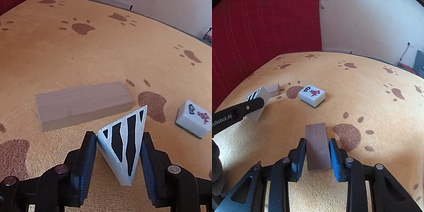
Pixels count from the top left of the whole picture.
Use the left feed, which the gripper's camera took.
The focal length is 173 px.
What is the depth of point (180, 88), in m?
0.230
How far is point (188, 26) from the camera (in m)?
1.485
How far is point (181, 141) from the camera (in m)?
0.166
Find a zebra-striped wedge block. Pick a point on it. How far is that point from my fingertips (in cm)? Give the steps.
Where the fingertips would meet: at (115, 136), depth ≈ 13.1 cm
Zebra-striped wedge block: at (125, 142), depth ≈ 10.6 cm
Forward = object depth - fingertip depth = 10.6 - 13.1 = -2.5 cm
Right of the fingertips ≈ 0.6 cm
Down from the fingertips ≈ -0.3 cm
Total distance = √(forward² + right² + down²) = √((-2.5)² + 0.6² + (-0.3)²) = 2.6 cm
